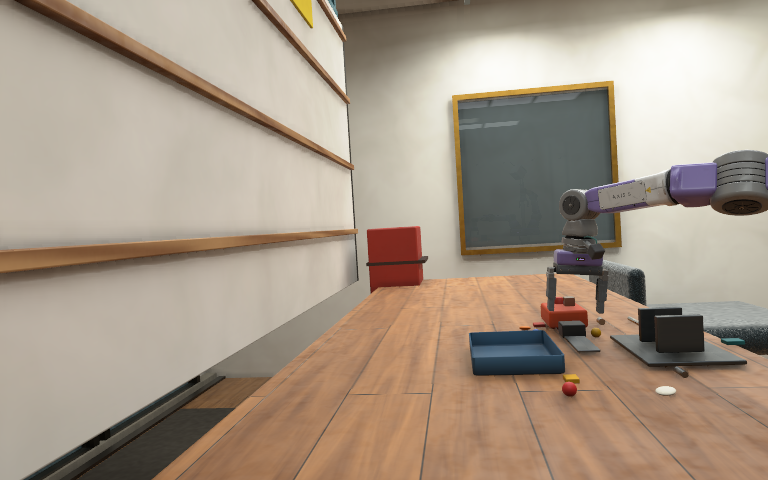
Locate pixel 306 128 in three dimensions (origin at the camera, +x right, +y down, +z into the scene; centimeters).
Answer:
(-27.6, -39.7, 189.6)

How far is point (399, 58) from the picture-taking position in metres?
4.34

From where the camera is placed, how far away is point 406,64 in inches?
170.50

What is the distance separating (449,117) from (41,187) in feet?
12.71

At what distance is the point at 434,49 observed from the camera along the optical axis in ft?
14.10

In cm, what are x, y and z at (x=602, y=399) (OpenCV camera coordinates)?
(32.4, 23.7, 78.9)

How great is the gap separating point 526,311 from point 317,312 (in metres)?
3.11

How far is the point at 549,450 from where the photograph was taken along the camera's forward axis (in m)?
0.63

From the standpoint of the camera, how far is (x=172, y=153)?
97.3 centimetres

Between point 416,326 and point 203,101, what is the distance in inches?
30.58

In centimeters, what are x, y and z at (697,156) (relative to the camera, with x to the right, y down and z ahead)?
(239.3, -63.7, 406.3)

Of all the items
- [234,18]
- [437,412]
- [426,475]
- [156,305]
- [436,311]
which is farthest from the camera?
[436,311]

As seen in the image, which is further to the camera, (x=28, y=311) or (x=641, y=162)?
(x=641, y=162)

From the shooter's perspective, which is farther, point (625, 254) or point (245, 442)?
point (625, 254)

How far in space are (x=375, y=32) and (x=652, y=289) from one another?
300.5cm

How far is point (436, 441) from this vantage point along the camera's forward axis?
0.67 metres

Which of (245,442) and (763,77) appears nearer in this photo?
(245,442)

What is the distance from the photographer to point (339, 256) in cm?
231.2

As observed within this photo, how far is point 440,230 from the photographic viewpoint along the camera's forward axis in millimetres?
4337

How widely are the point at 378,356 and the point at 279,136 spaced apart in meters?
0.78

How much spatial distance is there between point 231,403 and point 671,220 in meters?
3.60

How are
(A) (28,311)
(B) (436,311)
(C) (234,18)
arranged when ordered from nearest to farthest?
1. (A) (28,311)
2. (C) (234,18)
3. (B) (436,311)

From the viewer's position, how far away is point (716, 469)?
558 millimetres
